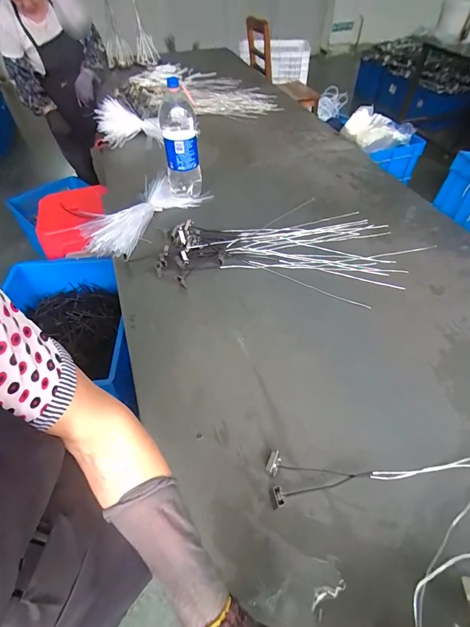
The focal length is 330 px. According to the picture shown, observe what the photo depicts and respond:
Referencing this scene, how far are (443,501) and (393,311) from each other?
0.390 meters

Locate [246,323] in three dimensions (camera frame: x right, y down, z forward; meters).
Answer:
(0.027, 0.023, 0.753)

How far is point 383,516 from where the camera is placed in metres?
0.495

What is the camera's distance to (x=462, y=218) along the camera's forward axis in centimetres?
106.7

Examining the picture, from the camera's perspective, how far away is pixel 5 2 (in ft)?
4.820

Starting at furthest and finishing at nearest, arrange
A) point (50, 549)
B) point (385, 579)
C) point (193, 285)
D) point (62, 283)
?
point (62, 283), point (193, 285), point (385, 579), point (50, 549)

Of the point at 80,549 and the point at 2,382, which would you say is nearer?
the point at 2,382

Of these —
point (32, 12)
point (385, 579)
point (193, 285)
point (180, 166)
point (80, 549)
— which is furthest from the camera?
point (32, 12)

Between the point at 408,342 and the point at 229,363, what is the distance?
39.1 centimetres

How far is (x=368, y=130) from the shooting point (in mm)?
1428

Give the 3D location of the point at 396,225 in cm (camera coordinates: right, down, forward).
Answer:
(49.0, -26.9, 98.7)

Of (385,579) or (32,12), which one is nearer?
(385,579)

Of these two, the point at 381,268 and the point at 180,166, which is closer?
the point at 381,268

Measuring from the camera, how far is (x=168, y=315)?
759 millimetres

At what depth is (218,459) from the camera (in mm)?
559

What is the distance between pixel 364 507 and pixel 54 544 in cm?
42.3

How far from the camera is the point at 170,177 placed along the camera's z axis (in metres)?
1.040

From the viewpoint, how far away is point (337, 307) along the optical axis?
76.3 cm

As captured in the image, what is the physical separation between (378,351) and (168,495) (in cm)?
52.1

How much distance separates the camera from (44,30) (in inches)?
60.70

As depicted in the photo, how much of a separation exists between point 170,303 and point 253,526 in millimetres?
486

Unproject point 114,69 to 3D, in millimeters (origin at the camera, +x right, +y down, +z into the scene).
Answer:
(-823, -1668, 2226)

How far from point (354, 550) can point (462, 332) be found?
1.644 feet
